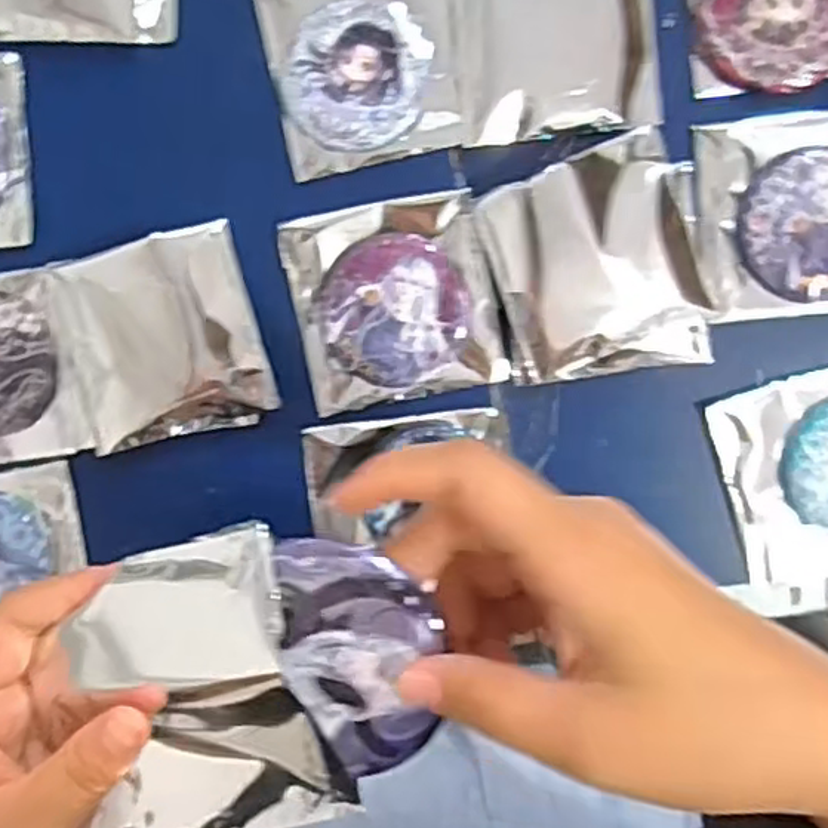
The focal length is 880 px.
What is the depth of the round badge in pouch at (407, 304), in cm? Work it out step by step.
Opposite edges: (297, 321), (491, 281)
Real size ≈ 9.7 cm
Size in the image = sqrt((491 - 297)^2 + (321 - 281)^2) = 198 px
Distance = focal length * real size / size in the image = 880 * 9.7 / 198 = 43.1 cm
